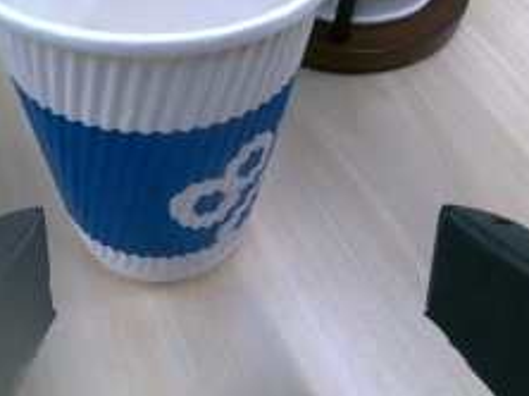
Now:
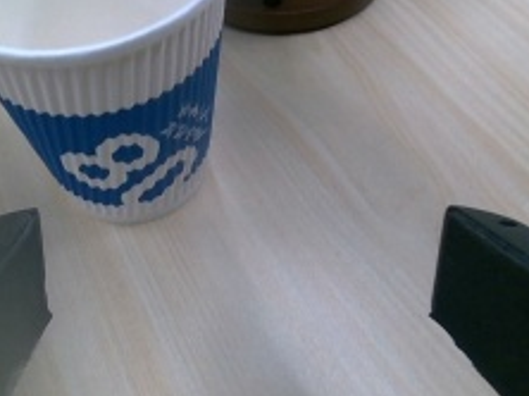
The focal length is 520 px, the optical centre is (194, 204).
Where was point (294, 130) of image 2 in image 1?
[357, 188]
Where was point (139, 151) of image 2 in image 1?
moved
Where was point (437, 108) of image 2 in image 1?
[520, 176]
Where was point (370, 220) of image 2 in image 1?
hidden
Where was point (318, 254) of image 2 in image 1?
[381, 344]
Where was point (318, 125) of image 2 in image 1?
[384, 185]
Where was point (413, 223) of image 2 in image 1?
hidden
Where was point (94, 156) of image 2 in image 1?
moved
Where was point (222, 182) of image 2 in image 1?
[274, 246]
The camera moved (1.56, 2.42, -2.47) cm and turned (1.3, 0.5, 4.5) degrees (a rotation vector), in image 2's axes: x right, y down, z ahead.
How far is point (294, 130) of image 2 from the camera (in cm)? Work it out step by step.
In image 1: (357, 188)
Lens distortion: small
Without the rotation = (357, 188) rotated by (-1.3, -0.5, -4.5) degrees = (351, 187)
Disparity in x = 351 - 294 = 57 px
Pixels from centre = 351 - 194 = 157 px
Depth = (focal length * move right - pixels from centre * move ahead) / disparity = (520 * 1.56 - 157 * (-2.47)) / 57 = (811.2 - (-387.79)) / 57 = 1198.99 / 57 = 21.0 cm
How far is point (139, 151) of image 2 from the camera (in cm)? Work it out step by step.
In image 1: it moved, so can't triangulate
Estimated depth ≈ 15.2 cm
